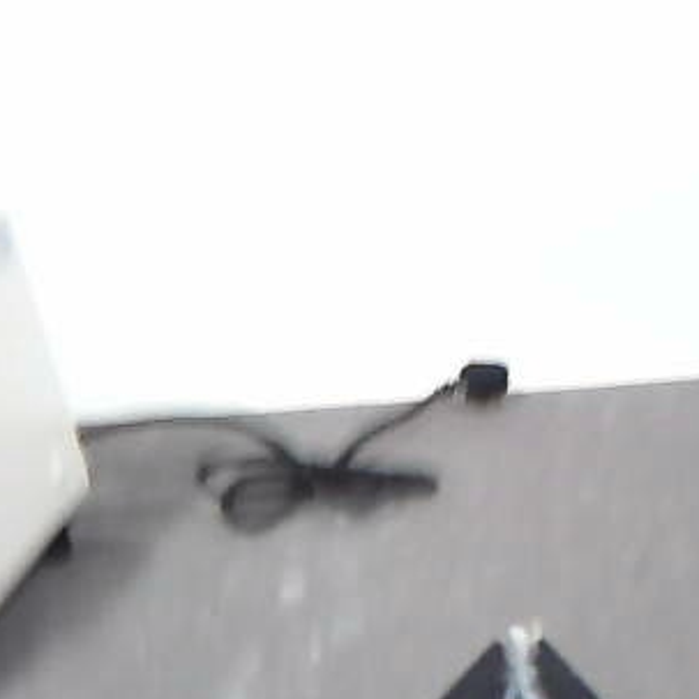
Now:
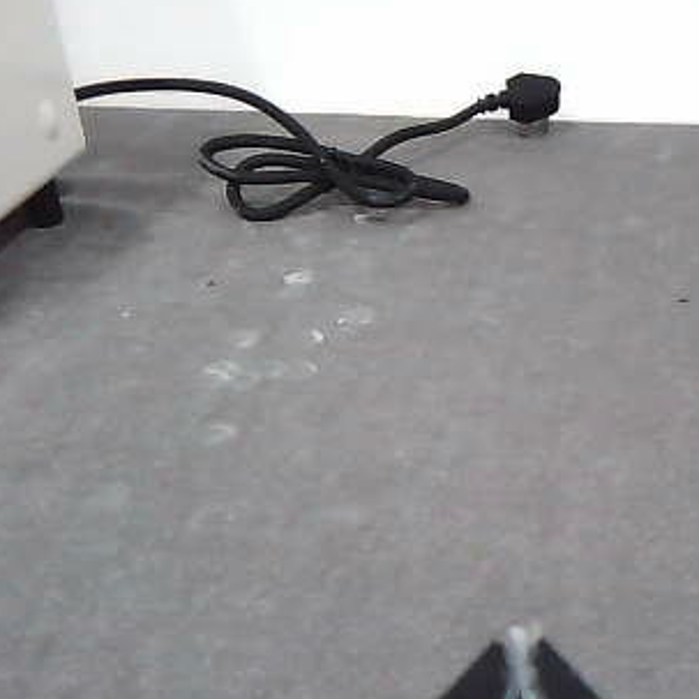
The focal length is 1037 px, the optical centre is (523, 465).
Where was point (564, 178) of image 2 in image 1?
[520, 455]
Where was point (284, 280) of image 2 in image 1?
[280, 596]
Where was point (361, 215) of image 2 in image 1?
[342, 516]
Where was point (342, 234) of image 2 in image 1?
[328, 539]
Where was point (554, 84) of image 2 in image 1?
[502, 370]
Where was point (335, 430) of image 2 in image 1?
out of view
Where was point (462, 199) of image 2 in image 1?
[431, 489]
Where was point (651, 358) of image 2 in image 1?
[617, 641]
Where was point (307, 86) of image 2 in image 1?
[282, 388]
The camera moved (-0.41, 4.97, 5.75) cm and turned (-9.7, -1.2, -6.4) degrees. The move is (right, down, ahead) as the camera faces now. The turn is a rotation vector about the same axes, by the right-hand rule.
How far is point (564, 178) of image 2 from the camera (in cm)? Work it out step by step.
Match in image 1: (520, 455)
Lens distortion: small
Corrected for the turn = (520, 455) rotated by (9.7, 1.2, 6.4) degrees = (553, 279)
Disparity in y = 279 - 178 = 101 px
Pixels from centre = 279 - 465 = -186 px
Depth = (focal length * move down - pixels from centre * move ahead) / disparity = (1037 * 4.97 - (-186) * 5.75) / 101 = (5153.89 - (-1069.5)) / 101 = 6223.39 / 101 = 61.6 cm
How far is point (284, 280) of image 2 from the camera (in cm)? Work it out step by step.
Match in image 1: (280, 596)
Lens distortion: small
Corrected for the turn = (280, 596) rotated by (9.7, 1.2, 6.4) degrees = (301, 393)
Disparity in y = 393 - 280 = 113 px
Pixels from centre = 393 - 465 = -72 px
Depth = (focal length * move down - pixels from centre * move ahead) / disparity = (1037 * 4.97 - (-72) * 5.75) / 113 = (5153.89 - (-414)) / 113 = 5567.89 / 113 = 49.3 cm
